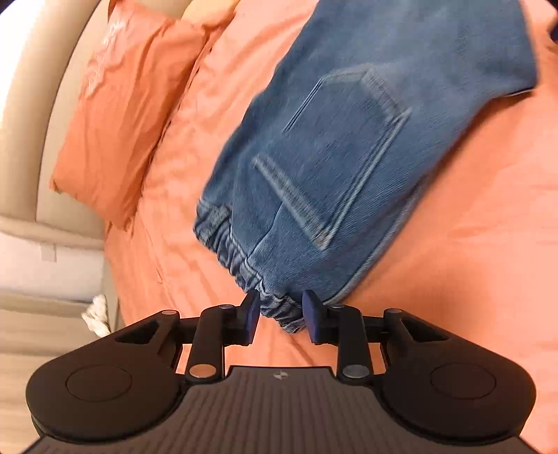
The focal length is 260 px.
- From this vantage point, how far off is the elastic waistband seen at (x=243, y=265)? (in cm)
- Around 23.0 cm.
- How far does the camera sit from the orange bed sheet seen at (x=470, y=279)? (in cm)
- Around 14.3 cm.
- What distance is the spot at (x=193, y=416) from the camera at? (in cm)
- Around 4.3 cm.
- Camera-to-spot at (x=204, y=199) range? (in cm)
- Around 26.8 cm.
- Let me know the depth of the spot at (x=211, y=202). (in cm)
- Around 26.2 cm.
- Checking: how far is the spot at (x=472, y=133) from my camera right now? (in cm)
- Around 14.6 cm.
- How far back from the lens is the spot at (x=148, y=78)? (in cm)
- Around 47.4 cm.
